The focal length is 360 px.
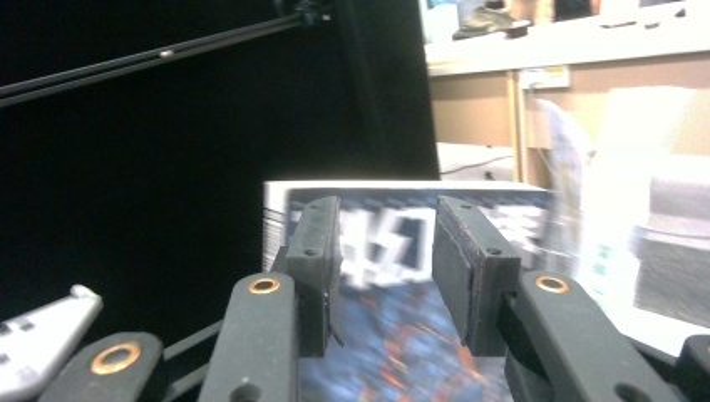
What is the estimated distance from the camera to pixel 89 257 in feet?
3.29

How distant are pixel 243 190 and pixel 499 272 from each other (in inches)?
50.15

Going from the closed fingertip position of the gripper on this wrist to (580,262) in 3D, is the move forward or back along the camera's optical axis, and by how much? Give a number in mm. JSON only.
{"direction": "forward", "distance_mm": 65}

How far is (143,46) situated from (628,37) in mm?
1490

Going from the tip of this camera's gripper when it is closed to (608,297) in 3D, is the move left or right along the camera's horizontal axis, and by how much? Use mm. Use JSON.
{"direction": "right", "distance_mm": 116}

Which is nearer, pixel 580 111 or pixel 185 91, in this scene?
pixel 185 91

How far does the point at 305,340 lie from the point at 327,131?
56.07 inches

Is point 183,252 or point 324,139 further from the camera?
point 324,139

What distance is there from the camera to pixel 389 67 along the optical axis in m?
1.38

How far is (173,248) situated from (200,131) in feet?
1.26

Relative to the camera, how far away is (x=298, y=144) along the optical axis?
139.0cm

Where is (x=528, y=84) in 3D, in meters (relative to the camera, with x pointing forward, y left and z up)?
(1.446, -0.698, 0.473)

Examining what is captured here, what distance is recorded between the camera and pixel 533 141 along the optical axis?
1.57 metres

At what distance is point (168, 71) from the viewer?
103.5 centimetres

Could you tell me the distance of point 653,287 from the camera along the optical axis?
3.951ft

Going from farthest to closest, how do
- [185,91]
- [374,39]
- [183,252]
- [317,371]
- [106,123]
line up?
[374,39], [183,252], [185,91], [106,123], [317,371]

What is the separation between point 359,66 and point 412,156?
42.2 cm

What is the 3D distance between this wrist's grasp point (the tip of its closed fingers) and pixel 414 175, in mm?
1490

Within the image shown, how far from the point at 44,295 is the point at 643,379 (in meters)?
1.27

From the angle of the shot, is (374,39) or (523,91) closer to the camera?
(374,39)

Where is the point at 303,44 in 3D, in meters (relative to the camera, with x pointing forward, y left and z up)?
(1.307, 0.180, 0.572)

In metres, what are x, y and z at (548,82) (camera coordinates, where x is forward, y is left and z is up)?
(1.395, -0.752, 0.463)

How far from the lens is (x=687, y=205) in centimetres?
152.1

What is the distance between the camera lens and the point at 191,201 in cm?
116.7

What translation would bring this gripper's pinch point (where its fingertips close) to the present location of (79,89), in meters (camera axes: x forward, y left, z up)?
(0.798, 0.702, 0.294)

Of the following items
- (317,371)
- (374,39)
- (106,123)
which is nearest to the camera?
(317,371)

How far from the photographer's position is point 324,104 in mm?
1423
